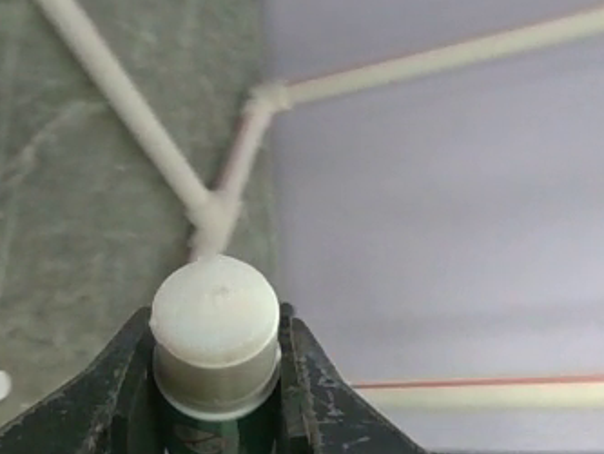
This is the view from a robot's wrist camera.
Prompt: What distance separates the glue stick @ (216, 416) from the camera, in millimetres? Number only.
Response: 116

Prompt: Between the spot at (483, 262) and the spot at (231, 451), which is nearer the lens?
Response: spot at (231, 451)

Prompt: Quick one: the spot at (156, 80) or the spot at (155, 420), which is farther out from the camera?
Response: spot at (156, 80)

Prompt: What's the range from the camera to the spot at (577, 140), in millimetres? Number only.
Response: 810

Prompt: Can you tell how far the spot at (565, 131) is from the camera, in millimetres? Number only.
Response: 816

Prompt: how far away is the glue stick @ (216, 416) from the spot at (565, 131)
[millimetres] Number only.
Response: 764

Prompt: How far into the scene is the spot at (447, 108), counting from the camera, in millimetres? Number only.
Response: 874

